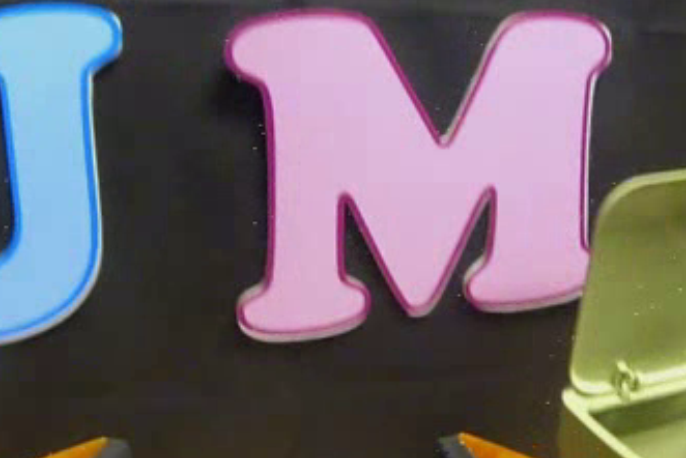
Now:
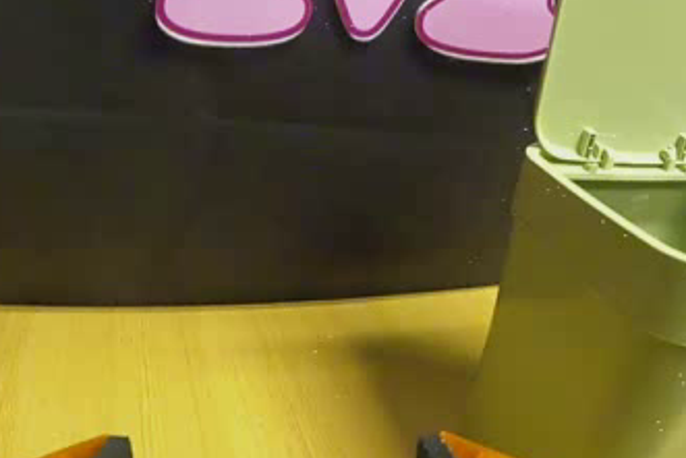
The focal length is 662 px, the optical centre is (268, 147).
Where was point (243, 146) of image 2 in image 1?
[329, 405]
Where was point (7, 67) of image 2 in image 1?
[116, 361]
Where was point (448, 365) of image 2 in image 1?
out of view
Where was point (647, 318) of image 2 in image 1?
out of view
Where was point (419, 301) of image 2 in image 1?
out of view
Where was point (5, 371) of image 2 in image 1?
out of view
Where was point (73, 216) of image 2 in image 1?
out of view
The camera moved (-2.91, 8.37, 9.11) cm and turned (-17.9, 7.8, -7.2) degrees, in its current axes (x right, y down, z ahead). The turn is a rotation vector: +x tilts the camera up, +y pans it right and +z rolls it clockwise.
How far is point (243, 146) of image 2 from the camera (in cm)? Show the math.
Match in image 1: (329, 405)
Lens distortion: too large to triangulate
Depth by eye ≈ 53.5 cm
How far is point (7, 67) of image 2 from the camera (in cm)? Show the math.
Match in image 1: (116, 361)
Lens distortion: too large to triangulate
Depth by eye ≈ 46.0 cm
